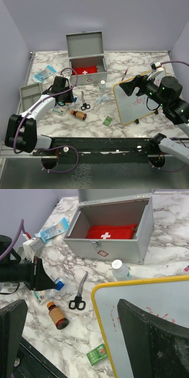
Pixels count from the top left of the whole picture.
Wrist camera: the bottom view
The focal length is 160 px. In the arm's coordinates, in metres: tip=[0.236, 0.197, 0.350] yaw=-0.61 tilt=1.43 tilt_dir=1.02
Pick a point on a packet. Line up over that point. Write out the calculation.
Packet: at (59, 283)
Where the gripper would land: (119, 338)
Gap right in the picture ~ -0.195 m
Gap up in the picture ~ 0.218 m
Picture right, in the arm's axes = (cos(yaw), sin(yaw)) = (cos(-0.61), sin(-0.61)) = (0.820, -0.573)
Picture up, in the arm's axes = (-sin(yaw), cos(yaw)) = (0.573, 0.820)
Move = gap right * picture right + gap up * picture up = -0.195 * (0.820, -0.573) + 0.218 * (0.573, 0.820) = (-0.035, 0.290) m
Goal = tip + move = (0.236, 0.197) + (-0.035, 0.290) = (0.201, 0.487) m
Distance to move = sqrt((-0.035)**2 + 0.290**2) = 0.292 m
Already lined up (within 0.02 m)? 0.292 >= 0.02, so no
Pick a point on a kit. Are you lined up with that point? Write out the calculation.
Kit: at (108, 253)
Where the gripper would land: (119, 338)
Gap right in the picture ~ -0.014 m
Gap up in the picture ~ 0.285 m
Picture right, in the arm's axes = (cos(yaw), sin(yaw)) = (cos(-0.61), sin(-0.61)) = (0.820, -0.573)
Picture up, in the arm's axes = (-sin(yaw), cos(yaw)) = (0.573, 0.820)
Move = gap right * picture right + gap up * picture up = -0.014 * (0.820, -0.573) + 0.285 * (0.573, 0.820) = (0.152, 0.242) m
Goal = tip + move = (0.236, 0.197) + (0.152, 0.242) = (0.388, 0.439) m
Distance to move = sqrt(0.152**2 + 0.242**2) = 0.286 m
Lined up (within 0.02 m)? 0.286 >= 0.02, so no
